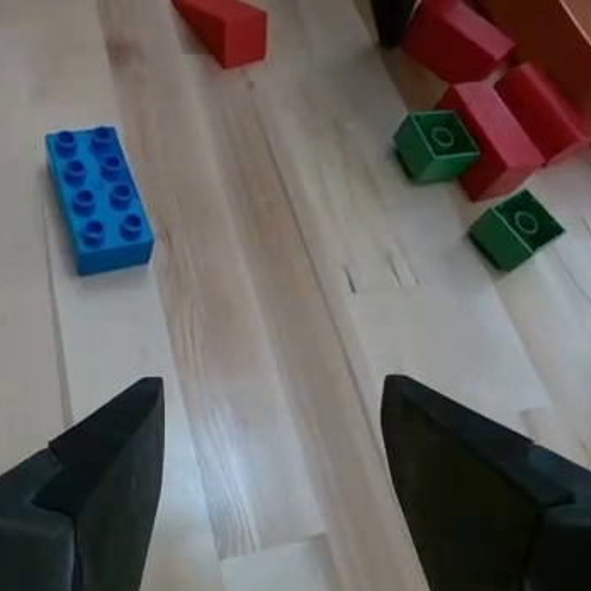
the blue studded brick span across - 1.3 inches
estimated depth of the blue studded brick - 9.3 inches
